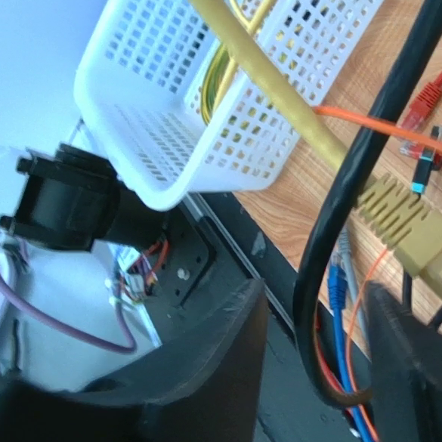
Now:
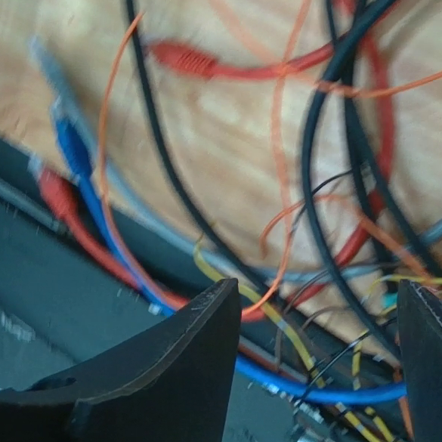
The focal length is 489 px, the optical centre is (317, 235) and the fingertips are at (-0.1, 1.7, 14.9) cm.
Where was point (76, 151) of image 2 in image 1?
[339, 290]
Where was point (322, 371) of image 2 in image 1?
out of view
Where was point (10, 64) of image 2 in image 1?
[310, 213]
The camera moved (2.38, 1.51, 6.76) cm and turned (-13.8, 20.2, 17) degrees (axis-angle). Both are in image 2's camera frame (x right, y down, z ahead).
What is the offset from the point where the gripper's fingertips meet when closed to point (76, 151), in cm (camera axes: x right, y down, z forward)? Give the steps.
Match in image 1: (339, 290)
Lens distortion: small
Corrected for the turn = (339, 290) rotated by (13.8, -20.2, -17) degrees = (161, 189)
Parallax in x = 161 − 76 = 85 px
Pixels from centre = 161 − 317 = -156 px
Depth = (focal length × move right − pixels from centre × move ahead) / parallax = (489 × 2.38 − (-156) × 6.76) / 85 = (1163.82 − (-1054.56)) / 85 = 2218.38 / 85 = 26.1 cm
Right of the camera = (x − centre x) × depth / focal length = (76 − 317) × 26.1 / 489 = -12.9 cm
Down from the camera = (y − centre y) × depth / focal length = (151 − 235) × 26.1 / 489 = -4.5 cm
From the fingertips = (right, down, depth) − fingertips = (-12.9, -4.5, 26.1) − (-0.1, 1.7, 14.9) = (-12.8, -6.2, 11.2) cm
Between the fingers? no
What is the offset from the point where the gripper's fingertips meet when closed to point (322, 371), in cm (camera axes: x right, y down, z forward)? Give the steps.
Match in image 1: out of view, so can't triangulate
Depth ≈ 21.9 cm
Right of the camera = (x − centre x) × depth / focal length = (322 − 317) × 21.9 / 489 = 0.2 cm
Down from the camera = (y − centre y) × depth / focal length = (371 − 235) × 21.9 / 489 = 6.1 cm
From the fingertips = (right, down, depth) − fingertips = (0.2, 6.1, 21.9) − (-0.1, 1.7, 14.9) = (0.3, 4.4, 7.0) cm
Between the fingers? no
